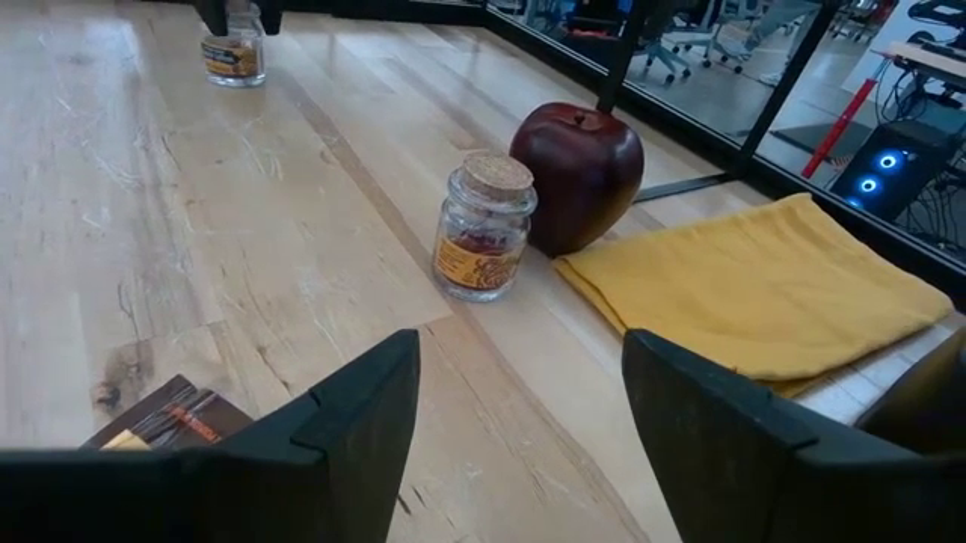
the small cork-lidded jar at (491, 201) overall length = 66 mm.
the small cork-lidded jar at (491, 201) - width = 38 mm.
the yellow cloth at (756, 285) distance from viewpoint = 278 mm.
the dark red apple camera range = 224 mm.
the small cork-lidded jar at (491, 201) camera range = 202 mm.
